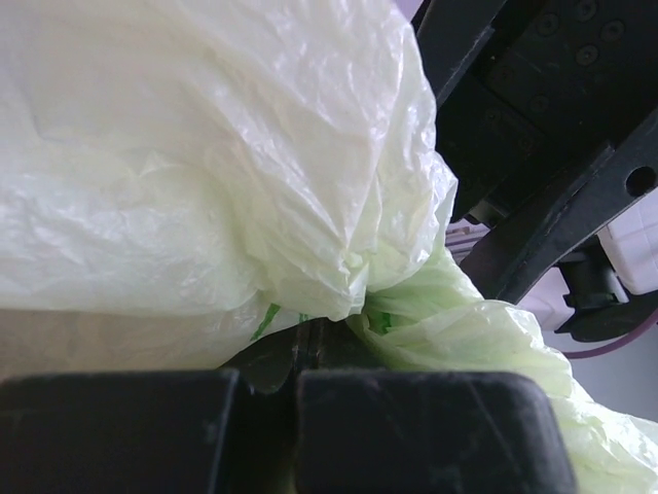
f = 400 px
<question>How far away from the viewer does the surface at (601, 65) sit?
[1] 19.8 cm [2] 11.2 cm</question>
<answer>2</answer>
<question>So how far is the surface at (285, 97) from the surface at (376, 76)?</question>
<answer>1.9 cm</answer>
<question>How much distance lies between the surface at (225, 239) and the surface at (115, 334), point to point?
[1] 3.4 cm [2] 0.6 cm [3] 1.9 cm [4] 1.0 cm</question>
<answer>1</answer>
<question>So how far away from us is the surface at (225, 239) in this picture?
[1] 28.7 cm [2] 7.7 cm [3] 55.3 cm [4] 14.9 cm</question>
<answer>2</answer>
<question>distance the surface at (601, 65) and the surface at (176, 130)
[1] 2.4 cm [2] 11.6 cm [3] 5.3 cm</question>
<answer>2</answer>
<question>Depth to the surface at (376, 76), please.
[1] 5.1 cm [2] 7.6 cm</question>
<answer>2</answer>
